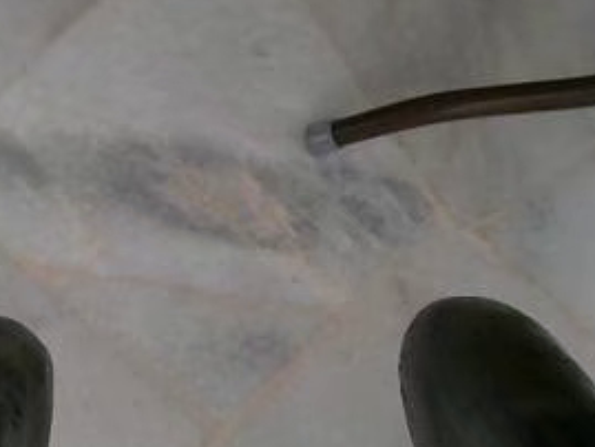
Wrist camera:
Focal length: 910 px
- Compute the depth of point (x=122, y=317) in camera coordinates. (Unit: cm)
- roughly 65.5 centimetres
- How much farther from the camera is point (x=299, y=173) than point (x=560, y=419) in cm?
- roughly 63.4 centimetres
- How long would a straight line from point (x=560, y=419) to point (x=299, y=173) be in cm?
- roughly 63.7 centimetres
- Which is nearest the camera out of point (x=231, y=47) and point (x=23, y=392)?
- point (x=23, y=392)
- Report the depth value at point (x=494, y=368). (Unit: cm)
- roughly 9.1 centimetres
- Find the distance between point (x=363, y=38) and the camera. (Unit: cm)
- roughly 76.3 centimetres
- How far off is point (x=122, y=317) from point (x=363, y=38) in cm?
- roughly 30.5 centimetres
